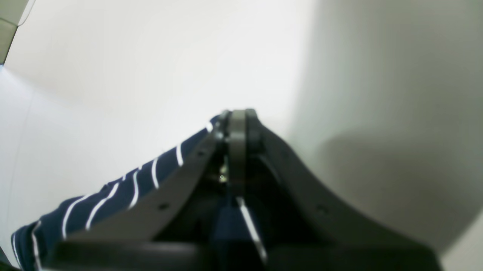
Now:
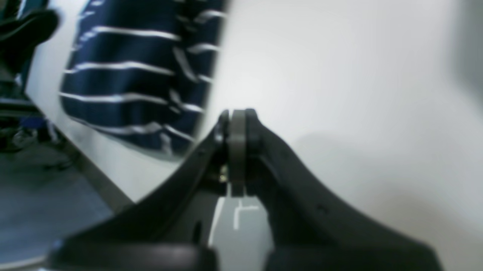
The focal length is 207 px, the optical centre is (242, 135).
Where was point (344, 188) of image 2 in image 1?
out of view
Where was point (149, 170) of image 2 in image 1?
out of view
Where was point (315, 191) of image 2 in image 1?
on the gripper
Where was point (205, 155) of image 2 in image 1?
on the gripper
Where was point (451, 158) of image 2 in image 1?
out of view
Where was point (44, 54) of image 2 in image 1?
out of view
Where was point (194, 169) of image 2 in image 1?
on the gripper
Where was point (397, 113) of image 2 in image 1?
out of view
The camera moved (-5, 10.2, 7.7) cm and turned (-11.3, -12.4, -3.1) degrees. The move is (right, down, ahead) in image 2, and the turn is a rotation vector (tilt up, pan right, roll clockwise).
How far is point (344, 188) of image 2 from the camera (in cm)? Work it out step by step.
In image 1: out of view, so can't triangulate
Estimated depth ≈ 12.3 cm
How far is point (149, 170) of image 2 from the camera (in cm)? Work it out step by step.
In image 1: out of view, so can't triangulate
Estimated depth ≈ 23.6 cm
